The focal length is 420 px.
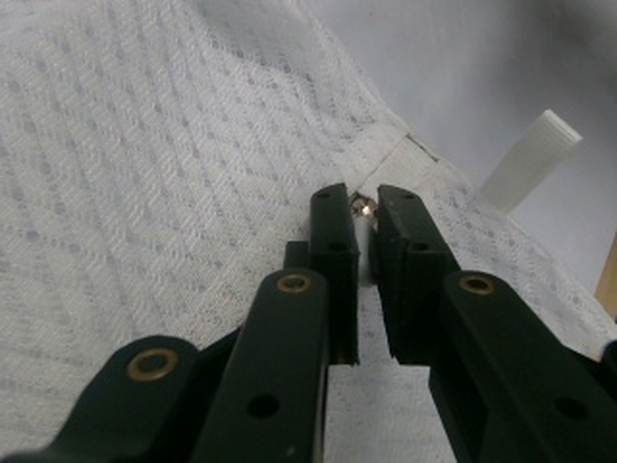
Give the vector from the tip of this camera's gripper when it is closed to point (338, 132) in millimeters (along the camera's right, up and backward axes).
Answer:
(-2, 25, -19)

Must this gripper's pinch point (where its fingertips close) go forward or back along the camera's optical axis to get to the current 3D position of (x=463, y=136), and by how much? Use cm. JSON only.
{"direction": "forward", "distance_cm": 4.0}

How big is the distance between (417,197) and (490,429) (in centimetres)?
6.1

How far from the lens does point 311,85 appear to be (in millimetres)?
127

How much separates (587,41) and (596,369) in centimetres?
20.5

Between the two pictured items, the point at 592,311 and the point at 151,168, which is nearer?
the point at 151,168

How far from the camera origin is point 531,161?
108 millimetres

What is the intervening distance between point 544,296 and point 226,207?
106 mm

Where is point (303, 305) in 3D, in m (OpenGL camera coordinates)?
(-0.001, -0.012, -0.069)

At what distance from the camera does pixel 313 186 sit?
11.7 cm

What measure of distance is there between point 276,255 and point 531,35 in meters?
0.16

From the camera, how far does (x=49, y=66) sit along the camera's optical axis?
0.324 feet

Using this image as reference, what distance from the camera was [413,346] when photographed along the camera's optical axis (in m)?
0.08

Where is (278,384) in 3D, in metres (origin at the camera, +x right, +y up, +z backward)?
(-0.004, -0.019, -0.053)

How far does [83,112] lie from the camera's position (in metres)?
0.10

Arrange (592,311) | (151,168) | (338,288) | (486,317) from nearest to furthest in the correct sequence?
1. (486,317)
2. (338,288)
3. (151,168)
4. (592,311)

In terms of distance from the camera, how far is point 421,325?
0.268ft

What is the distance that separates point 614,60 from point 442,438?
20.7 centimetres

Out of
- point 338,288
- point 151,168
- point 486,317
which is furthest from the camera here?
point 151,168

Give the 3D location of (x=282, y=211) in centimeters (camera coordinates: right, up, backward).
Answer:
(-0.7, 0.5, -11.2)

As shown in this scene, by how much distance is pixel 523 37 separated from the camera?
0.18 meters

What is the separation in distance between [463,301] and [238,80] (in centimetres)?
8.9

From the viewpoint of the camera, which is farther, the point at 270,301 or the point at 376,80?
the point at 376,80

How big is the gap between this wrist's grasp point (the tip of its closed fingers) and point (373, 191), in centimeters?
1.2

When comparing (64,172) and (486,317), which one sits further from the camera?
(64,172)

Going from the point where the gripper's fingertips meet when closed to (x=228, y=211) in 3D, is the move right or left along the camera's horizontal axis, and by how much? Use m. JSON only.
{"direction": "left", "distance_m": 0.031}

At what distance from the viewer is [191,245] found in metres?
0.10
